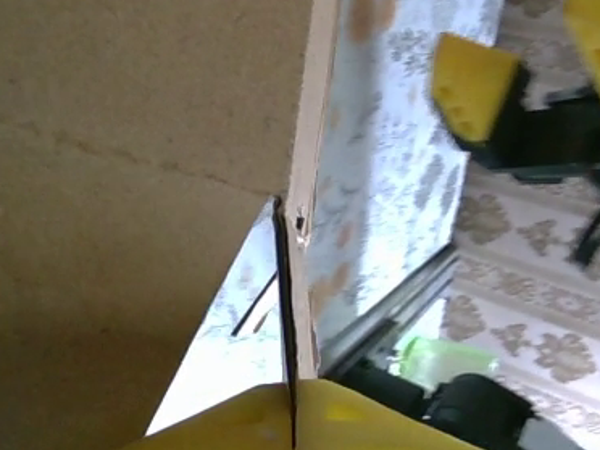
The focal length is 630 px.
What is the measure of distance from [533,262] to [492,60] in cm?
46.5

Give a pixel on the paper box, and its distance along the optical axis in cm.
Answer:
(54,37), 18.1 cm

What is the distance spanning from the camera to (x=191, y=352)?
13.24 inches

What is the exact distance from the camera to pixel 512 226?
0.765 m

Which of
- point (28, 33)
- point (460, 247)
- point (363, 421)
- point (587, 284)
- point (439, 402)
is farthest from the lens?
point (460, 247)

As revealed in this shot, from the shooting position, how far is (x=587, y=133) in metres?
0.325

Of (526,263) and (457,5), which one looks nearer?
(457,5)

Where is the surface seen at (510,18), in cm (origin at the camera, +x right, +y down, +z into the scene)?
(24.0, -23.6, 70.8)

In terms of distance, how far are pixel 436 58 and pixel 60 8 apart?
222mm

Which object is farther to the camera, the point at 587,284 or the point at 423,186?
the point at 587,284

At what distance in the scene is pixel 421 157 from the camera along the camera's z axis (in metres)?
0.579

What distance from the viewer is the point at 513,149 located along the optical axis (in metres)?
0.362

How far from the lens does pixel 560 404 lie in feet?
2.582

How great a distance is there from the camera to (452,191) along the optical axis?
0.713 metres

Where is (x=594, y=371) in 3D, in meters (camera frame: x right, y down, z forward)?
(0.346, 0.172, 0.756)

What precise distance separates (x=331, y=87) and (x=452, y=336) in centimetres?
55.2

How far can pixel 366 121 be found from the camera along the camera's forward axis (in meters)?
0.447

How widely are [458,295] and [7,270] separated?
27.71 inches
